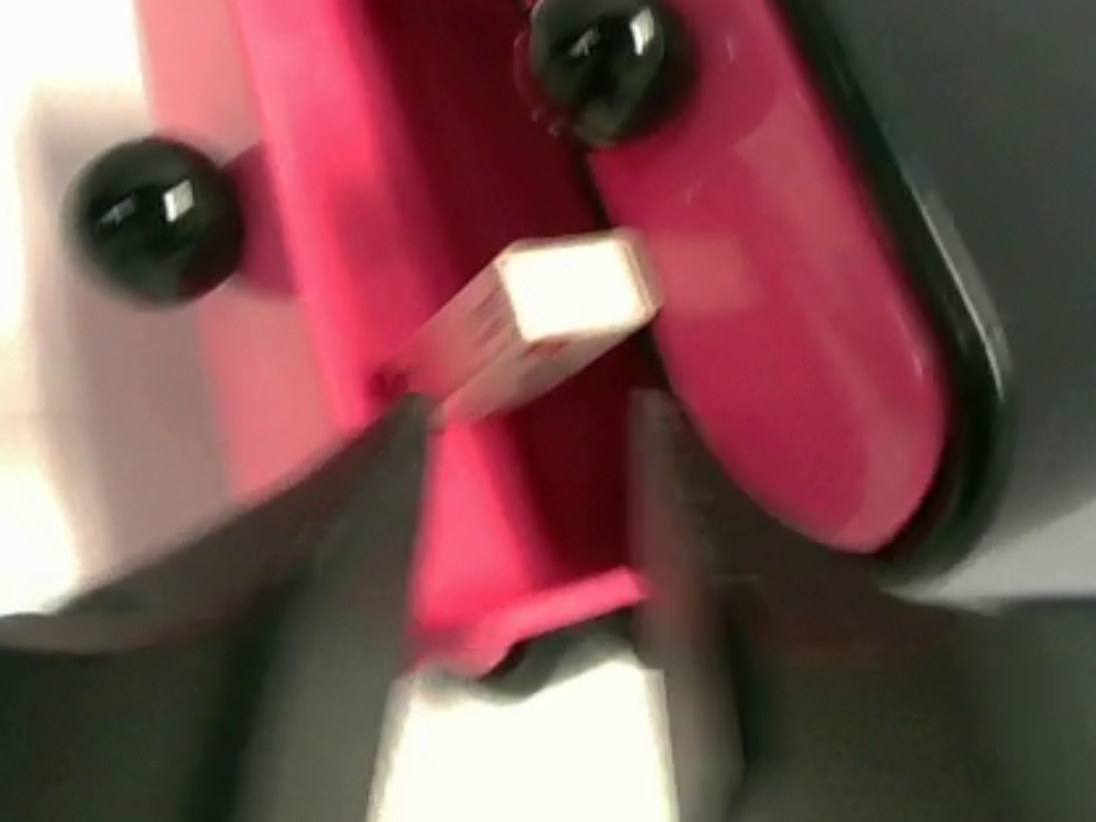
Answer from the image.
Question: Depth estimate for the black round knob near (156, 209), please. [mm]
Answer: 171 millimeters.

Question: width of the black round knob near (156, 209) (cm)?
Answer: 2.6 centimeters.

